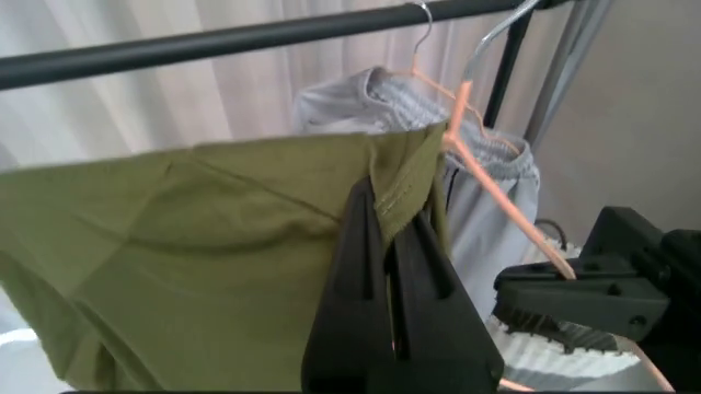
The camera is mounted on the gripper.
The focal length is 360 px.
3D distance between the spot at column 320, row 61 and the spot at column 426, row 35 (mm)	392
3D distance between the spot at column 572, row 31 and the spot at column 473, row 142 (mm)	1189
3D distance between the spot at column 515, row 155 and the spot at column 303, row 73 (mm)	808
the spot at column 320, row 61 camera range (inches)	42.9
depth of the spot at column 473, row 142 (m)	0.475
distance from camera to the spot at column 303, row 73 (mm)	1101
